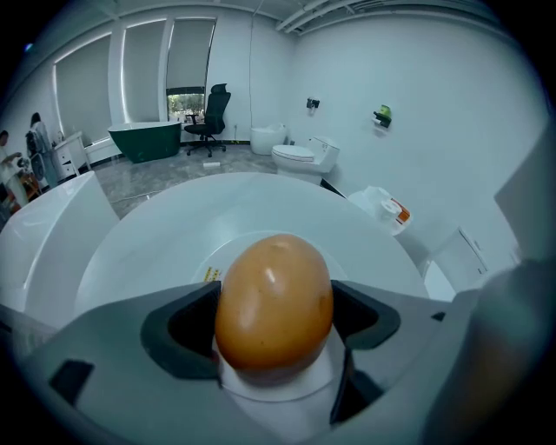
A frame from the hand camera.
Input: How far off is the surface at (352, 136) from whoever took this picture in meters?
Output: Roughly 1.25 meters.
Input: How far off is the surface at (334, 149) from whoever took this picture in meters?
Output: Roughly 1.22 meters.
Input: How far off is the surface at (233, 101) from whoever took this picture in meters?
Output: Roughly 1.87 meters.
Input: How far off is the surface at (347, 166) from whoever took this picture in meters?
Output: Roughly 1.41 meters.
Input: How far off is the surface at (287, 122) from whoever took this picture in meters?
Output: Roughly 2.14 meters.
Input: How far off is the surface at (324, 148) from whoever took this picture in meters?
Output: Roughly 1.26 meters.
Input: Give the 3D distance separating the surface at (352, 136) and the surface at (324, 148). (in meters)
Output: Just about 0.41 meters.
